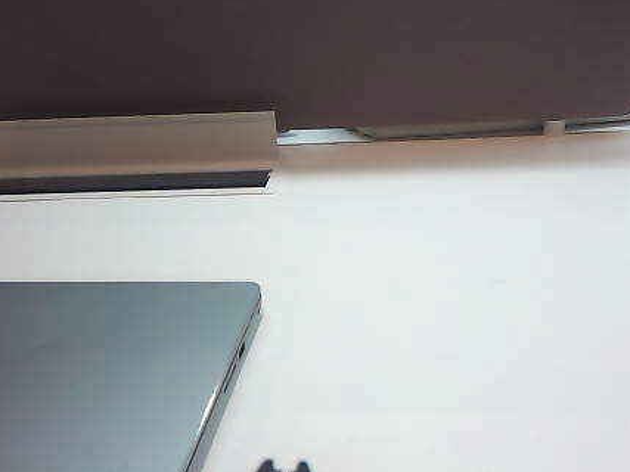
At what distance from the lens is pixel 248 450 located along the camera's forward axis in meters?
0.348

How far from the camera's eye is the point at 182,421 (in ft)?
1.132

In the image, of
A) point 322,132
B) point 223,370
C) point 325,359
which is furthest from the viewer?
point 322,132

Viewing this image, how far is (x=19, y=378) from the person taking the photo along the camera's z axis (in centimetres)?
38.8

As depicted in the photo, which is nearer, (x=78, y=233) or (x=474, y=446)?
(x=474, y=446)

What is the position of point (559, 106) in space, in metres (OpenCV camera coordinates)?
(0.281, -0.148, 0.756)

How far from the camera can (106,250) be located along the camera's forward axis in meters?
0.585

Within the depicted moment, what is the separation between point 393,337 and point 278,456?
12.1cm

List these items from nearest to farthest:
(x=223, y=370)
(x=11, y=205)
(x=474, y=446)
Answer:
(x=474, y=446)
(x=223, y=370)
(x=11, y=205)

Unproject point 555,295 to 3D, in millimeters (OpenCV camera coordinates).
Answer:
(167, 42, 460)

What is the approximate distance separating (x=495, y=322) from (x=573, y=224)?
6.75 inches

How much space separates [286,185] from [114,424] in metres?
0.386

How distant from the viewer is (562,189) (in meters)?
0.630

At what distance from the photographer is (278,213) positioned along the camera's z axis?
24.74 inches

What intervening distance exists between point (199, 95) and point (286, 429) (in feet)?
1.684

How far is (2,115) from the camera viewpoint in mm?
820

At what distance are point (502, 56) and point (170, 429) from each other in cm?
56.3

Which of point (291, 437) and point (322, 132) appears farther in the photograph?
point (322, 132)

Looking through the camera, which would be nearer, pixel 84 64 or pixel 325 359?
pixel 325 359

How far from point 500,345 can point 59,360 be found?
0.864 ft

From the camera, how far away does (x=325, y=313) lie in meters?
0.462

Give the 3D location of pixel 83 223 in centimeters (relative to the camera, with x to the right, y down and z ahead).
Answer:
(-21.6, -1.2, 64.1)

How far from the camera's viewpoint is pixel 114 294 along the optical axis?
469 mm
